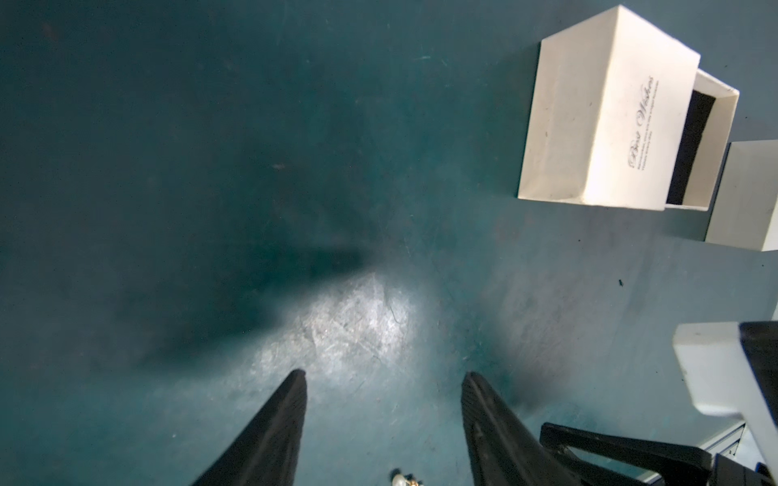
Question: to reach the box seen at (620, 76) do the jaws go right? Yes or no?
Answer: yes

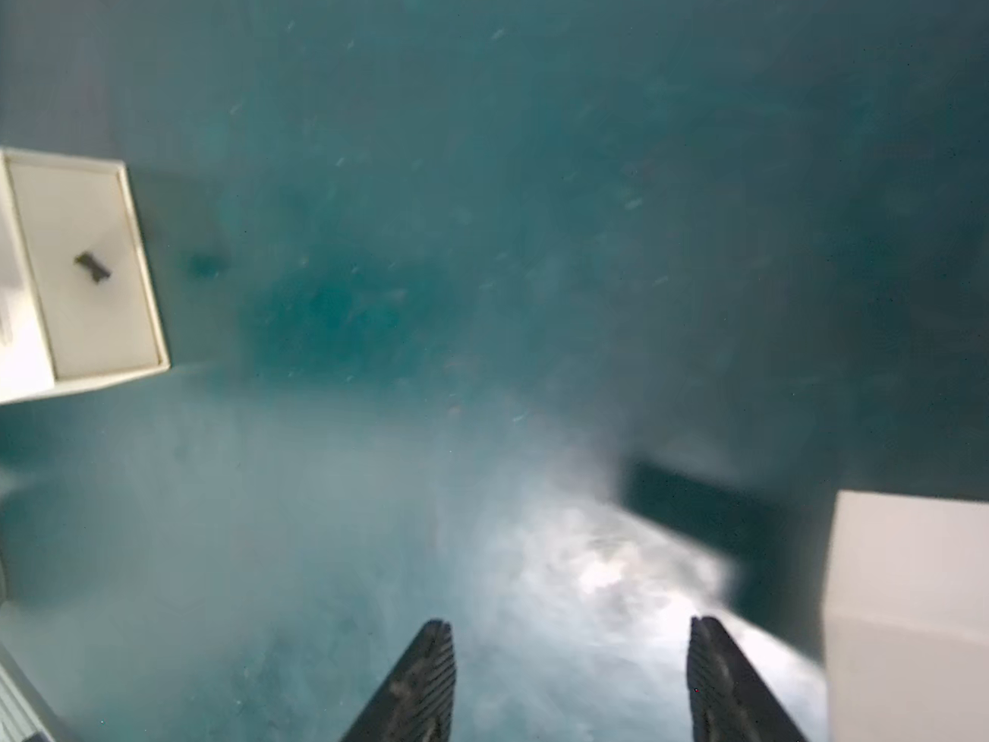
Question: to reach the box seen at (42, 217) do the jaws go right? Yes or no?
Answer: no

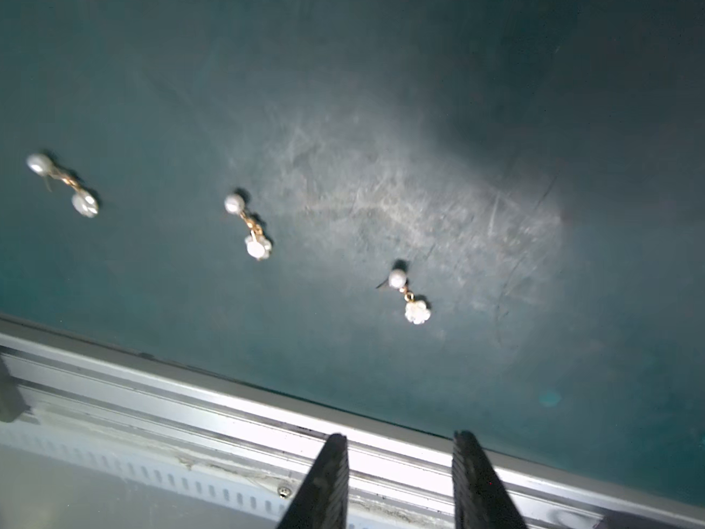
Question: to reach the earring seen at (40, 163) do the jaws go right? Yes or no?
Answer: no

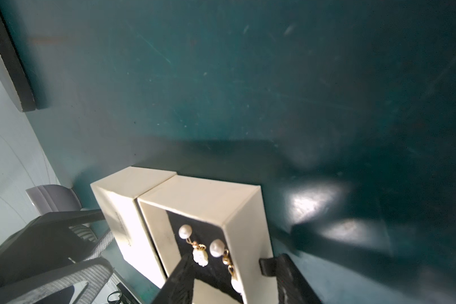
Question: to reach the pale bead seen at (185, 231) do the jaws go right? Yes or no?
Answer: no

